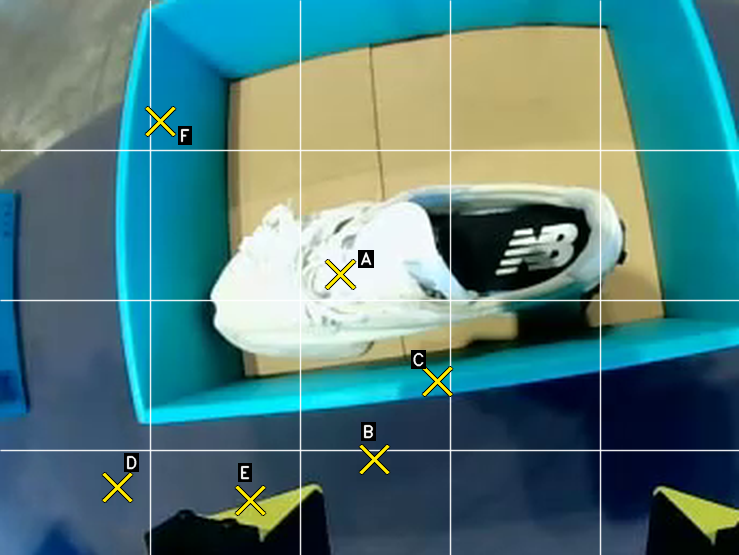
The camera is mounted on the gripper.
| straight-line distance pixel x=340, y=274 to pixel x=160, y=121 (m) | 0.19 |
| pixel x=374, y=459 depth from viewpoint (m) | 0.35 |
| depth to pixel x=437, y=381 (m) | 0.21 |
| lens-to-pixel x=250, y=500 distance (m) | 0.38 |
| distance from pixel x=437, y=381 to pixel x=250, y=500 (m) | 0.28 |
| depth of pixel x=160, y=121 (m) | 0.31 |
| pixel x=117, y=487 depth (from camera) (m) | 0.43 |
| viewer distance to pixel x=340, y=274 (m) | 0.27 |
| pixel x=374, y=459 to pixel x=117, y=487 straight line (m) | 0.33 |
